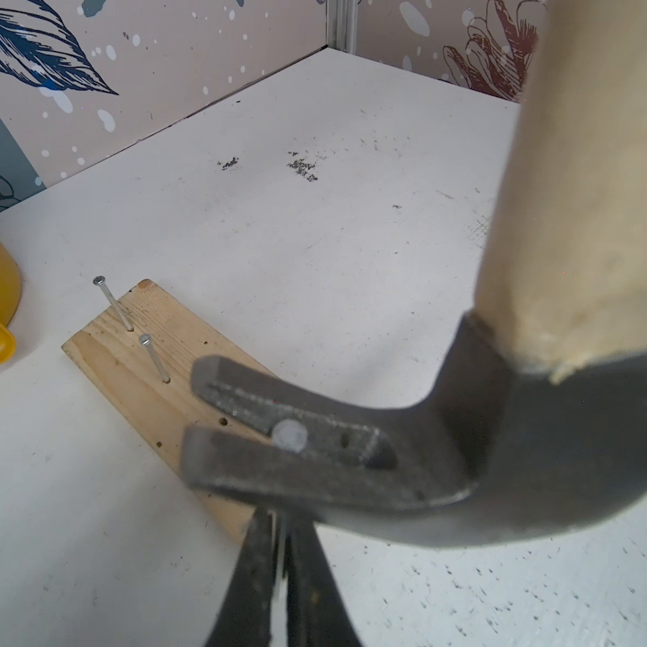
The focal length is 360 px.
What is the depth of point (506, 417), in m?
0.060
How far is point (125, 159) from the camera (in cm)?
48.1
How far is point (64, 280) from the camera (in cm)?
35.8
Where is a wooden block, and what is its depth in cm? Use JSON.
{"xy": [159, 407], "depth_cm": 22.5}
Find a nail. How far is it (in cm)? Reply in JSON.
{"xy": [145, 338], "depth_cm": 24.2}
